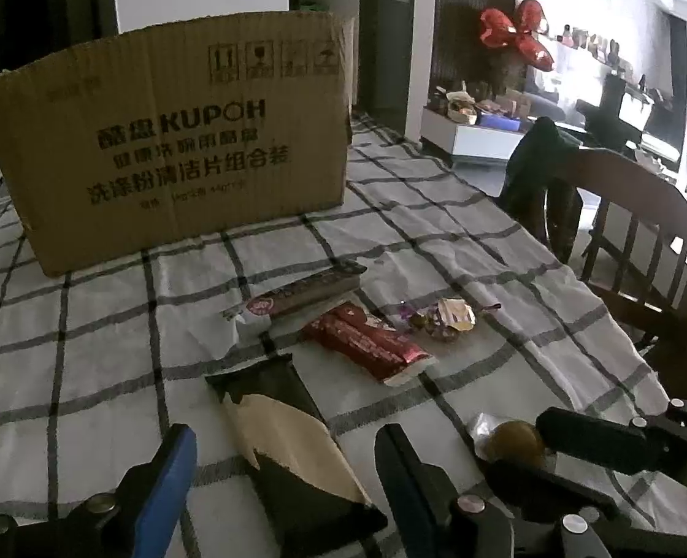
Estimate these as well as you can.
What's the camera-distance offset of the spot at x=307, y=107 beyond the spot at x=309, y=438, in centimetres? No need to be exact. -> 9cm
the camera and the dark snack pack at x=295, y=458 more than 6cm apart? Answer yes or no. -> Yes
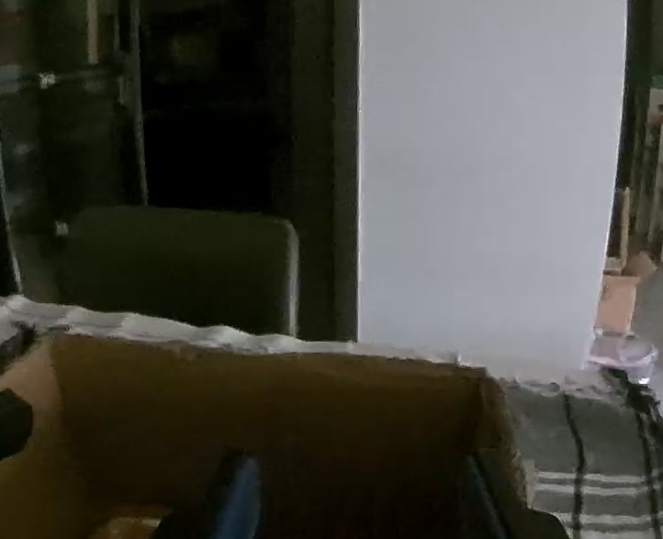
the camera and the spot at x=72, y=477 more than 50cm apart? Answer yes or no. -> No
